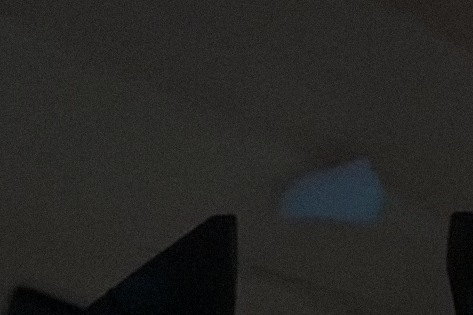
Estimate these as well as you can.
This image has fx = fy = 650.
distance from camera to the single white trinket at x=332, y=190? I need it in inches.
Roughly 6.8 inches.
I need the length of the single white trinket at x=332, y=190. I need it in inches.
It measures roughly 1.0 inches.
